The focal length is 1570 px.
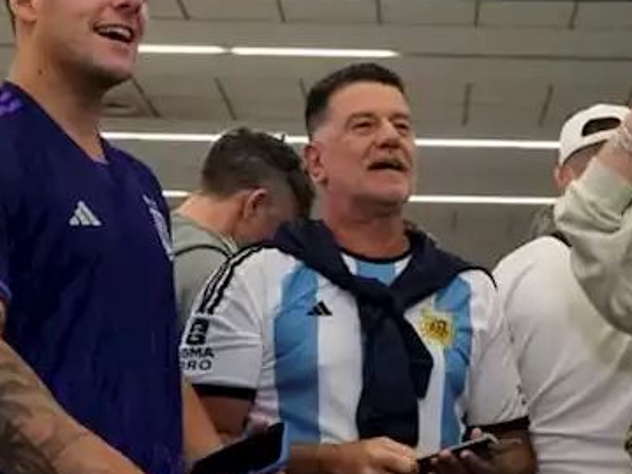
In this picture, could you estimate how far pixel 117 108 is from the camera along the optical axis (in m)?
11.9

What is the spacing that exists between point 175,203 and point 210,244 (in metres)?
11.0

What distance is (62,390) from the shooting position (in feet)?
7.23

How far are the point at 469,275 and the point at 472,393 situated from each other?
0.26m

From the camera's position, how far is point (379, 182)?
11.5 feet

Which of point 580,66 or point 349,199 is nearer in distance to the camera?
point 349,199

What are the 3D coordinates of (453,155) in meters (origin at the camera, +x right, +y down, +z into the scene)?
(1.18, -0.69, 13.36)

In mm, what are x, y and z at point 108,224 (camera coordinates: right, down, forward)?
(-294, -19, 2291)

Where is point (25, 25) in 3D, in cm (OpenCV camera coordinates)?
(-47, -34, 259)

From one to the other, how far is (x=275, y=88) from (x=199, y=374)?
318 inches

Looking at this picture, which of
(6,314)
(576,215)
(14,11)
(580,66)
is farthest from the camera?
(580,66)

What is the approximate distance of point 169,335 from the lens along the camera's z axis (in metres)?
2.40

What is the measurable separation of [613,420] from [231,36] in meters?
6.75

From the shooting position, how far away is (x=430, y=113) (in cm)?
1182

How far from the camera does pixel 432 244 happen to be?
3700mm

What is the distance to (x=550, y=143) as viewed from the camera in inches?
499

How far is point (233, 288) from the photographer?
3.32 m

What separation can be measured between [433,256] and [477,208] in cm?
1264

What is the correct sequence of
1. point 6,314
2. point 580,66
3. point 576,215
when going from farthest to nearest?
point 580,66, point 576,215, point 6,314

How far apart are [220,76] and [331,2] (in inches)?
86.5

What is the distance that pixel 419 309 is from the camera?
3.39 m

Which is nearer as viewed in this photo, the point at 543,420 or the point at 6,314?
the point at 6,314
